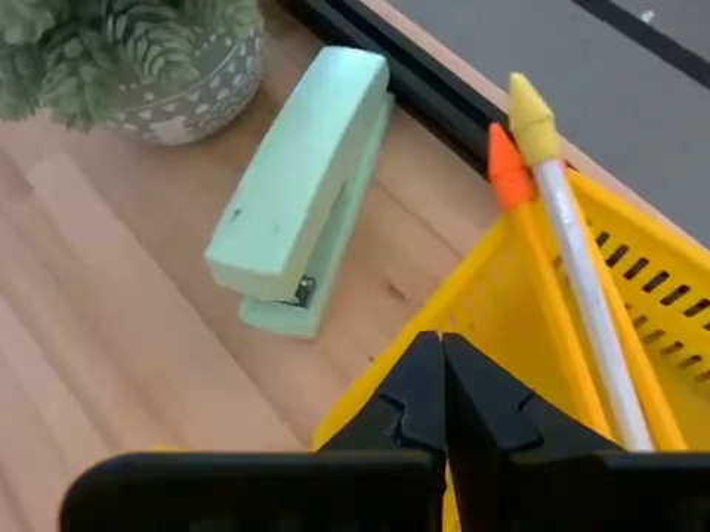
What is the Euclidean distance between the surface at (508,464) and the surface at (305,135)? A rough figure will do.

Straight-line distance, the surface at (508,464) to the surface at (305,135): 14 cm.

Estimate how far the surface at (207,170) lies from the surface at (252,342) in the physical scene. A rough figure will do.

A string stretched from the surface at (252,342) to the surface at (207,170) would measure 9 cm.

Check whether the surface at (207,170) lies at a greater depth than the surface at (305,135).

Yes

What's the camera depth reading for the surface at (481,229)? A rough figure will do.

The surface at (481,229) appears at a camera distance of 20 cm.

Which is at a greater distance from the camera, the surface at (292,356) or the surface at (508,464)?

Out of the surface at (292,356) and the surface at (508,464), the one further from the camera is the surface at (292,356).

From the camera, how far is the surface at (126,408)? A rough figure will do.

Relative to the camera, the surface at (126,408) sits at a depth of 20 cm.

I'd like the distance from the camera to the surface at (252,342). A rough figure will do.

Relative to the camera, the surface at (252,342) sits at a depth of 20 cm.

